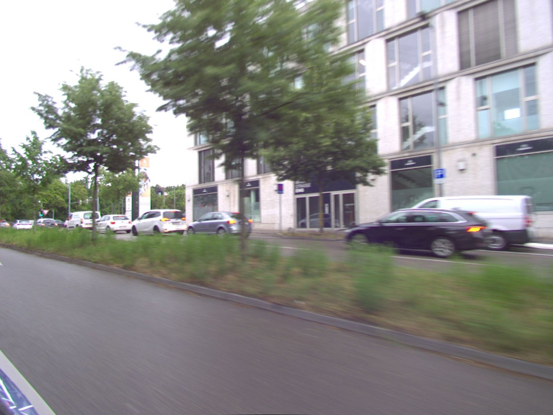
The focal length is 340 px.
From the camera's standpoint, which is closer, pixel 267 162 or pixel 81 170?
pixel 81 170

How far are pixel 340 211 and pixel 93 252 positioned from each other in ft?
59.1

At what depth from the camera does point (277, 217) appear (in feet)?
91.5

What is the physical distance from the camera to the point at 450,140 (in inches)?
771

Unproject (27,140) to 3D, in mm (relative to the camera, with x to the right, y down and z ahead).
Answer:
(-13903, -3638, 19042)

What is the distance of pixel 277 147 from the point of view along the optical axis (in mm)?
8695

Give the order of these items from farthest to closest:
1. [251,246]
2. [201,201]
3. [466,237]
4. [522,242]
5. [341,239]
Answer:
[201,201] → [341,239] → [522,242] → [466,237] → [251,246]

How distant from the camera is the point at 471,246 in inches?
384

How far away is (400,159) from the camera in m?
21.3

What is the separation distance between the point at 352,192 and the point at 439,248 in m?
13.5

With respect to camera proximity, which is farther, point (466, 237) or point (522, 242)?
point (522, 242)

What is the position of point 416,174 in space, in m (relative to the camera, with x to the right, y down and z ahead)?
(9.76, -2.25, 24.23)

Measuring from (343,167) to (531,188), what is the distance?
9.64 m

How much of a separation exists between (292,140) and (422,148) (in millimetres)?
14573

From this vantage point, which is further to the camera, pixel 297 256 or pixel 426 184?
pixel 426 184

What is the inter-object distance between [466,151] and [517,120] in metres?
2.67

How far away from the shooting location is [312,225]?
95.4ft

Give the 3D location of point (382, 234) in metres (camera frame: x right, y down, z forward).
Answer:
(3.49, 0.86, 11.38)

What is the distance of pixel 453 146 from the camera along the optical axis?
63.7 ft

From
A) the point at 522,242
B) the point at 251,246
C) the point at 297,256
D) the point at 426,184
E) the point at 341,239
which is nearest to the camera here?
the point at 297,256

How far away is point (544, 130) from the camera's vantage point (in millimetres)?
16826

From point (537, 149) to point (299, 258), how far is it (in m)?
15.3

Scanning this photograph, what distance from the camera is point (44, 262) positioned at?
11136 millimetres
